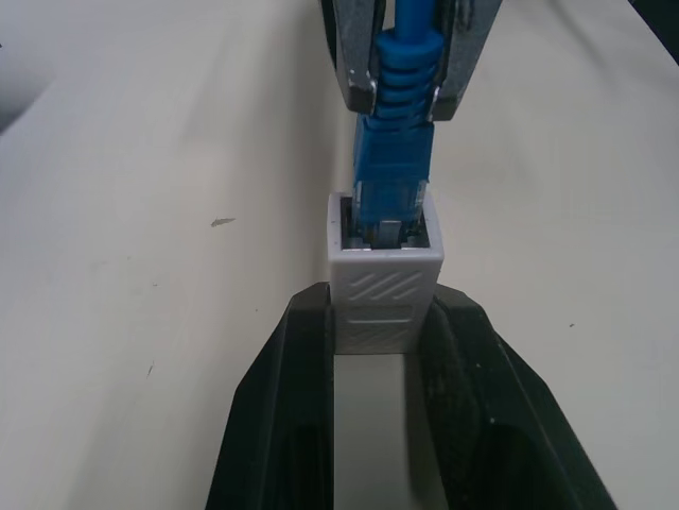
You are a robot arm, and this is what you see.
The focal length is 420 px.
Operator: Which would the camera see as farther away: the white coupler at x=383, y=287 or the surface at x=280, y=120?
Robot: The surface at x=280, y=120 is further.
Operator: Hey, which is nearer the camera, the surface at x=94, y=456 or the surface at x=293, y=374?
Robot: The surface at x=293, y=374 is the nearer one.
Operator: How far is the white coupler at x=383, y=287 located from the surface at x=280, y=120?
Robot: Somewhere around 3.8 inches.
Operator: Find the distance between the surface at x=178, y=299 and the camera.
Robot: It's roughly 4.2 inches from the lens.
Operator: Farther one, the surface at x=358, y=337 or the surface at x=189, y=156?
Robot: The surface at x=189, y=156 is further.
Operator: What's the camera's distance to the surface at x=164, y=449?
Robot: About 3.4 inches.
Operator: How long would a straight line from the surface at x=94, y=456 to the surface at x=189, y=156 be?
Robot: They're about 3.6 inches apart.
